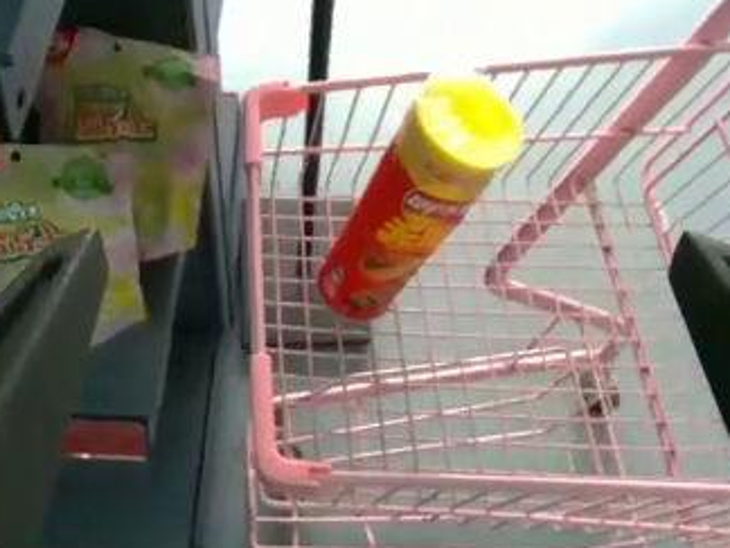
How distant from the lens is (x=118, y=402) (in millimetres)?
625

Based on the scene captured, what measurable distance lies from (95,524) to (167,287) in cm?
44.0

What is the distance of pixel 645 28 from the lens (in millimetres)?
1831

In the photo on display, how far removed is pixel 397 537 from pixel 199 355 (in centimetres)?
39.4

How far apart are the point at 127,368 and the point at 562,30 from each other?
148.7cm

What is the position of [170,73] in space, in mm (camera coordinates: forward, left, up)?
(584, 157, 160)

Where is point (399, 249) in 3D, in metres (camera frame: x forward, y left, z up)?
(0.495, -0.022, 0.016)

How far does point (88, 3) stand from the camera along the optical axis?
1.908 feet

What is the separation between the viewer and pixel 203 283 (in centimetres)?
92.7

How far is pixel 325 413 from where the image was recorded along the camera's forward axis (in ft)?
3.78

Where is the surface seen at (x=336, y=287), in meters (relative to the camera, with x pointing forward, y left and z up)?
(0.556, 0.022, -0.011)

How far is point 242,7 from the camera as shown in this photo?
1.56 m

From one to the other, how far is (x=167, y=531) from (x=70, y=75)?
610mm

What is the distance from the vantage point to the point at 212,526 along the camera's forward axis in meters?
1.05

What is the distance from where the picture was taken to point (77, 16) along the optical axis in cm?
59.3

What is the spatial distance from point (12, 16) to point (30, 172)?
0.917 feet

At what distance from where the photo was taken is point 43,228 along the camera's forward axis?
0.54 meters
